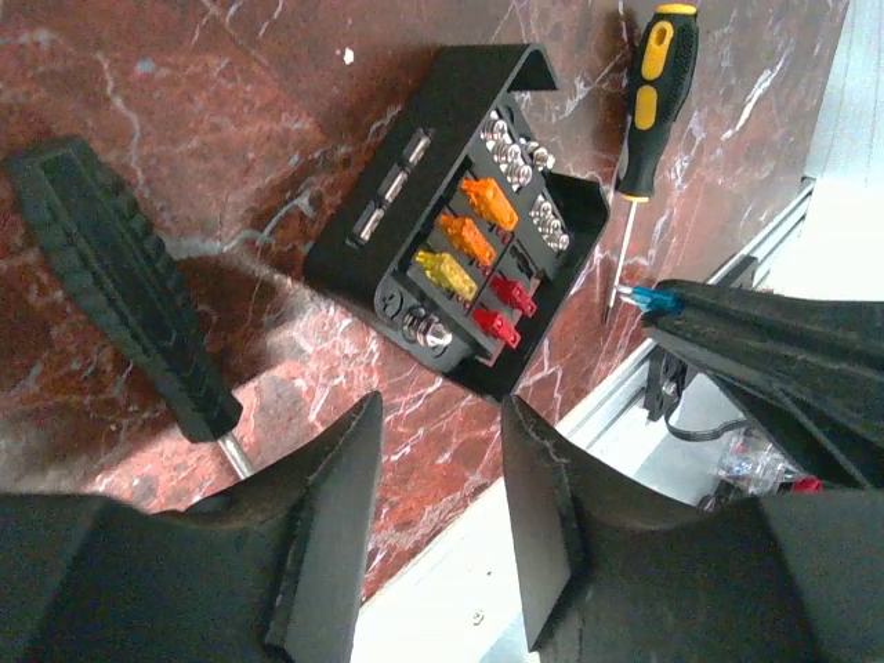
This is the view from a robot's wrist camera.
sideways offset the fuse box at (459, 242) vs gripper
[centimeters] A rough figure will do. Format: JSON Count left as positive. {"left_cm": -1}
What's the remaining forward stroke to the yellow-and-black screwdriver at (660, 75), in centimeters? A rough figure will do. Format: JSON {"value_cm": 15}
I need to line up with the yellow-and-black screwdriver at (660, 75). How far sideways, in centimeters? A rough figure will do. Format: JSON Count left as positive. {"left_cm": -10}
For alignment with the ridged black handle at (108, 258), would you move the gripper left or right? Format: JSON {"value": "left"}
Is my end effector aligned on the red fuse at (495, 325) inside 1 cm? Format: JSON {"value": false}
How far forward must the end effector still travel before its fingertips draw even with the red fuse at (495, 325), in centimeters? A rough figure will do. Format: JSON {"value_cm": 3}
